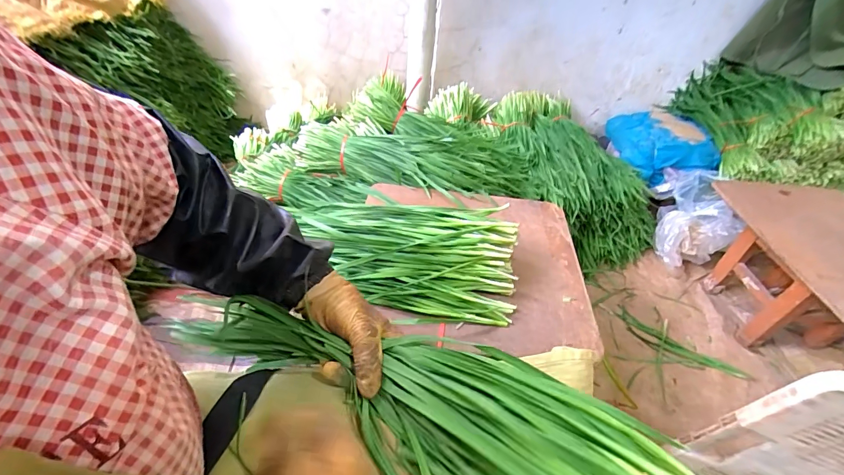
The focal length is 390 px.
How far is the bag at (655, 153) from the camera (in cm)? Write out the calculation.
Endpoints: (609, 149), (717, 149)
True size: about 35.1 cm
Apparent size = 717 - 609 = 108 px
Distance from the camera = focal length * true size / apparent size = 390 * 35.1 / 108 = 126.8 cm
